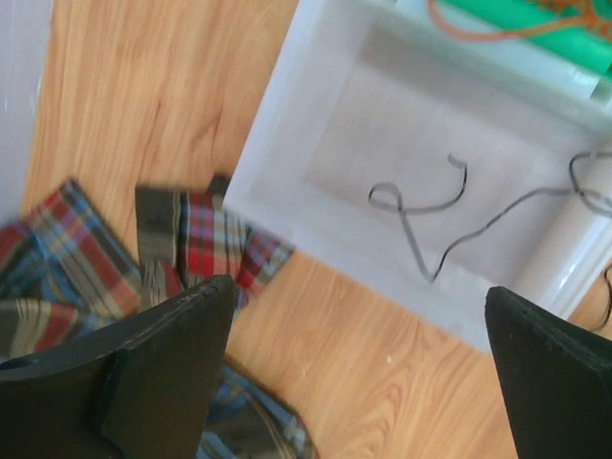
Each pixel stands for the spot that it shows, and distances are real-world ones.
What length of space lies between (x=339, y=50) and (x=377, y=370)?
204 millimetres

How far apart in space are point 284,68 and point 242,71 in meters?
0.099

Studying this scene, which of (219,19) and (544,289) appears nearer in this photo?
(544,289)

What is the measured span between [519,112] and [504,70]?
7.1 cm

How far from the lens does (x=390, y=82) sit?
0.248 meters

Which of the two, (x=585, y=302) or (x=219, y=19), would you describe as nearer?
(x=585, y=302)

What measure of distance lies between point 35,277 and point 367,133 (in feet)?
0.906

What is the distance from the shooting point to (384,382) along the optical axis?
29.5 centimetres

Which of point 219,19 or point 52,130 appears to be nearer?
point 219,19

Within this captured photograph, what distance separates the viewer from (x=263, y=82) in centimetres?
27.8

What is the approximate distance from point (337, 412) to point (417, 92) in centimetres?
22.6

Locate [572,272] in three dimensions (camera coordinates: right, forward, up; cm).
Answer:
(12.9, 19.7, -2.1)

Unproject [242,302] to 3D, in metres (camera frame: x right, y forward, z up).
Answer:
(-0.043, 0.312, -0.051)

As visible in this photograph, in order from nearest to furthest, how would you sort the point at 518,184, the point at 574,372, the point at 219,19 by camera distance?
the point at 574,372 < the point at 518,184 < the point at 219,19

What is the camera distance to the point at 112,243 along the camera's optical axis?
338mm

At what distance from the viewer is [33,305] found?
35.0 centimetres

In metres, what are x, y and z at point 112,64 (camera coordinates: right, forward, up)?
(-0.129, 0.312, 0.111)

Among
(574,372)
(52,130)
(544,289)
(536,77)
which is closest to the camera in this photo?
(574,372)

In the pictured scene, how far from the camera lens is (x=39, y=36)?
0.320 metres

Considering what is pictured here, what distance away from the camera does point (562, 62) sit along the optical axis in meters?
0.152

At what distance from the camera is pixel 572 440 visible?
80mm

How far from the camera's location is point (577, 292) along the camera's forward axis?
204 mm

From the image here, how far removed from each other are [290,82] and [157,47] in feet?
0.482
